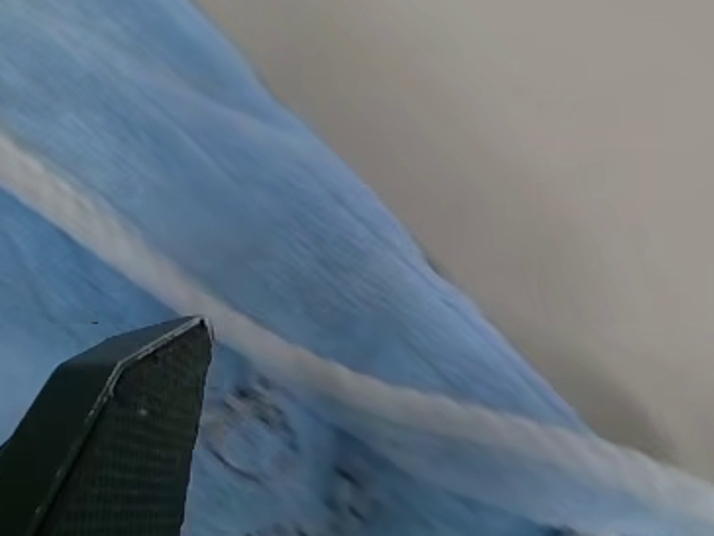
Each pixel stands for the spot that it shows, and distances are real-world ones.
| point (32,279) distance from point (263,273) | 1.7 in. |
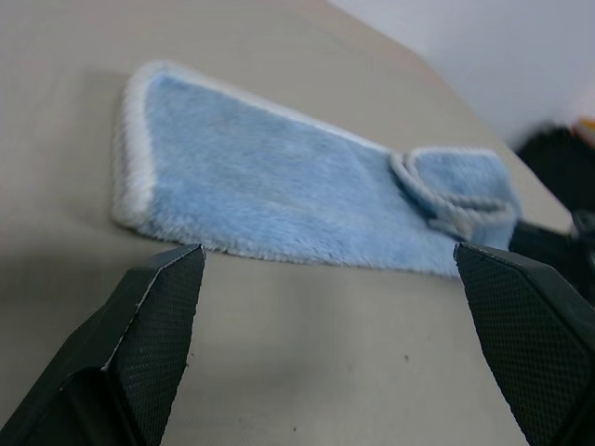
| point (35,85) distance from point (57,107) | 0.6 in. |
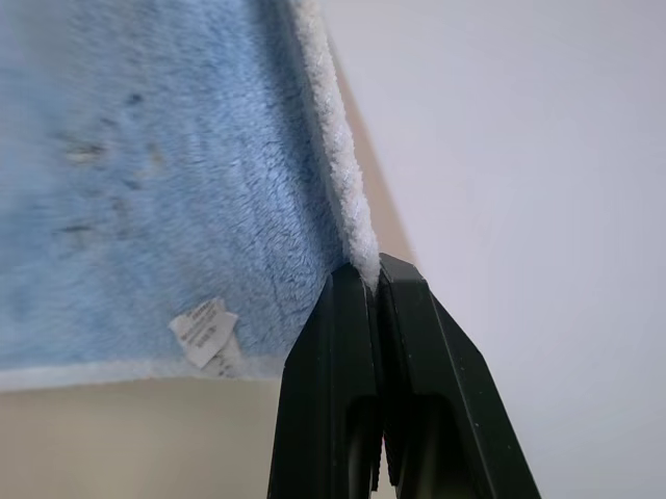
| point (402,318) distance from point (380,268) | 0.6 in. |
